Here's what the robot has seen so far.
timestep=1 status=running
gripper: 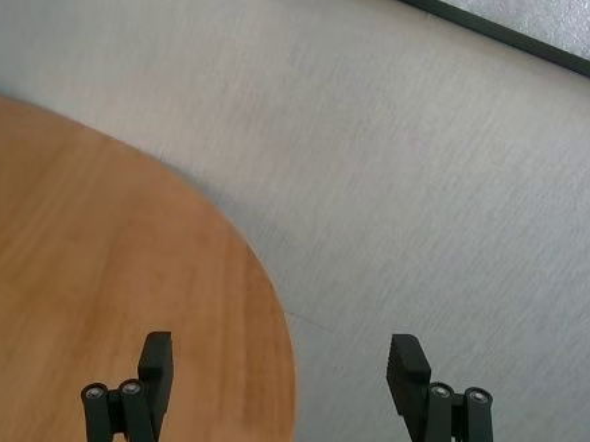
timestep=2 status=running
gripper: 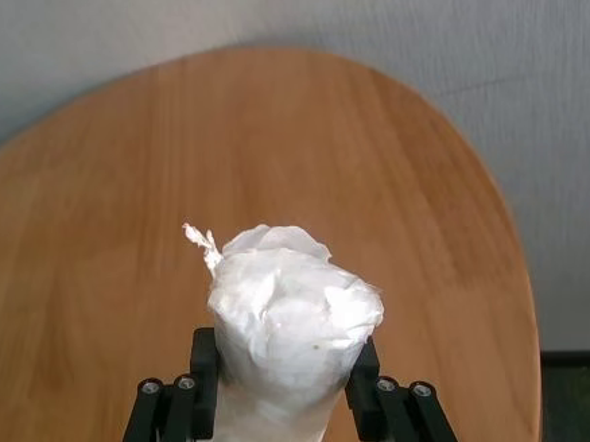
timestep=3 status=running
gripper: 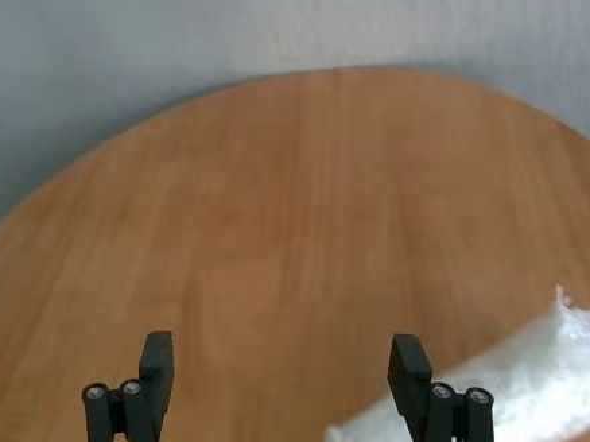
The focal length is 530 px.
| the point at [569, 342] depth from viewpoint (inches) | 9.2 |
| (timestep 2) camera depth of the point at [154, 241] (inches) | 14.9 |
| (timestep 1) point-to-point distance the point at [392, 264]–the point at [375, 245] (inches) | 1.1 |
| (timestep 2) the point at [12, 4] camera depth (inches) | 19.7 |
